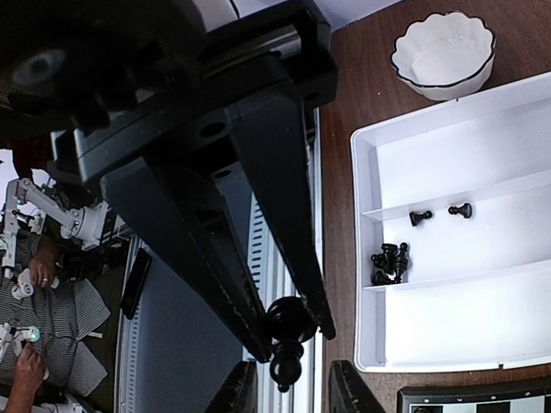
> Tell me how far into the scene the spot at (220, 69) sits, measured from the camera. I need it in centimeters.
Roughly 8.3 centimeters
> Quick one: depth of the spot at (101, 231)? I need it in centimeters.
Roughly 88.7 centimeters
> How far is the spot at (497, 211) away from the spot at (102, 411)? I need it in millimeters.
Roughly 1025 millimeters
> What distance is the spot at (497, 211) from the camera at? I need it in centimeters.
Roughly 25.6 centimeters
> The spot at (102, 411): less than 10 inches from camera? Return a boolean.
False
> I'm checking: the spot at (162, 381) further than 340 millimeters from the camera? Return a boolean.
True
